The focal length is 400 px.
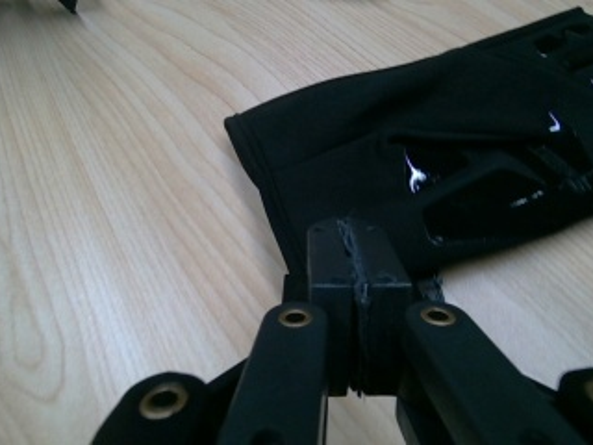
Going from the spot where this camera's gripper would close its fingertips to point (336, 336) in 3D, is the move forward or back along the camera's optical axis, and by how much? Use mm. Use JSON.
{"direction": "back", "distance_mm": 39}

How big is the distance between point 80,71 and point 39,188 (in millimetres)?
75

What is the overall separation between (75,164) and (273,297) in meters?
0.111

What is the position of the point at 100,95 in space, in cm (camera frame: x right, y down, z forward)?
(-9.7, -6.3, 20.3)

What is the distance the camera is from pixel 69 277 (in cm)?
15.2

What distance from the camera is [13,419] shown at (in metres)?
0.128

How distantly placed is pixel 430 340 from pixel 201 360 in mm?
92

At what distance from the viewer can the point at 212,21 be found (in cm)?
22.7

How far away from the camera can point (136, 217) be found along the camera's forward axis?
0.535ft

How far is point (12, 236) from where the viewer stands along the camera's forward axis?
0.163m

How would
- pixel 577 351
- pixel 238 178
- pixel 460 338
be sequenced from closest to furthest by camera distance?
pixel 460 338
pixel 577 351
pixel 238 178

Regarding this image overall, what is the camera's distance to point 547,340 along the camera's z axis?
12.7cm

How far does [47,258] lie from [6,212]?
0.109 feet

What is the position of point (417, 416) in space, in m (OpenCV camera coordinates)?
(0.020, 0.032, 0.066)

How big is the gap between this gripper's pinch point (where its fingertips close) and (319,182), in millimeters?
48

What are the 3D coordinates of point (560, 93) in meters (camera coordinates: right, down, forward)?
(0.108, -0.053, 0.160)

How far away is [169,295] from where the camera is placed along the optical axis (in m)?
0.145

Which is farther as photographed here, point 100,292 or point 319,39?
point 319,39

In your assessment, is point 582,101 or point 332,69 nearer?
point 582,101

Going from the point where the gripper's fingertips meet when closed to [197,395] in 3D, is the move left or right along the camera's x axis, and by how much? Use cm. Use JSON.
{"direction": "left", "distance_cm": 2.6}

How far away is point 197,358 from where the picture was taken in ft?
0.436

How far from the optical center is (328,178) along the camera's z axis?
0.155 metres

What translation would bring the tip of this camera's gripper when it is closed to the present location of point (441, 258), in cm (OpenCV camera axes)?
(3.4, 0.5, 1.6)

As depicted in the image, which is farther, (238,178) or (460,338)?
(238,178)

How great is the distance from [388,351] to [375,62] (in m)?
0.165

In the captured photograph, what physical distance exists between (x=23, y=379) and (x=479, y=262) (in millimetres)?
156

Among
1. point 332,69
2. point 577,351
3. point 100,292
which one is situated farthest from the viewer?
point 332,69
